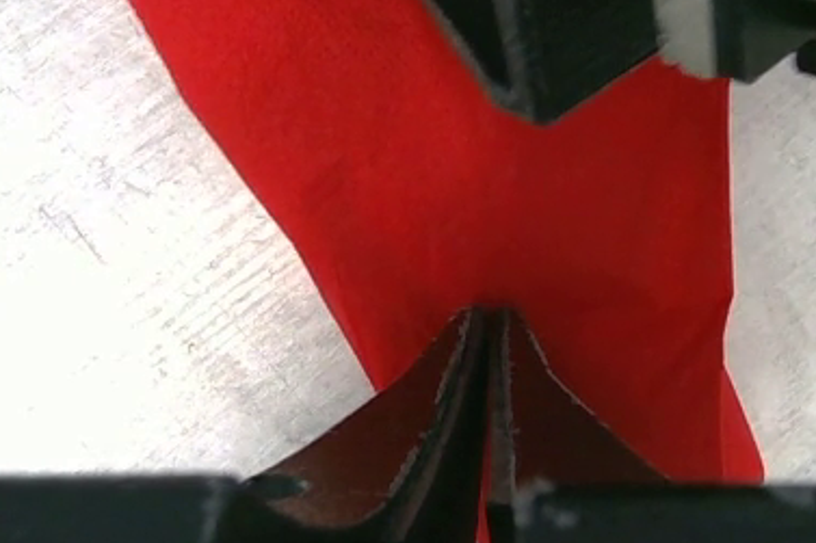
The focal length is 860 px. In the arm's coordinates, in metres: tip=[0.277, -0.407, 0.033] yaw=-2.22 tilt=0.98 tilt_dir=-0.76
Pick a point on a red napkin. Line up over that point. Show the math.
Red napkin: pixel (423, 204)
Spot straight below the gripper: (484, 321)
Gap right in the image ≈ -0.012 m
Gap up in the image ≈ 0.021 m
Image right, in the arm's axes = (cos(yaw), sin(yaw)) = (cos(-2.22), sin(-2.22)) = (-0.605, -0.797)
Image up, in the arm's axes = (-sin(yaw), cos(yaw)) = (0.797, -0.605)
Move = gap right * image right + gap up * image up = -0.012 * (-0.605, -0.797) + 0.021 * (0.797, -0.605) = (0.024, -0.003) m
Target = tip + move = (0.277, -0.407) + (0.024, -0.003) = (0.301, -0.410) m
Distance to move = sqrt(0.024^2 + (-0.003)^2) = 0.024 m
Lined up before the move (within 0.02 m)? 0.024 >= 0.02, so no
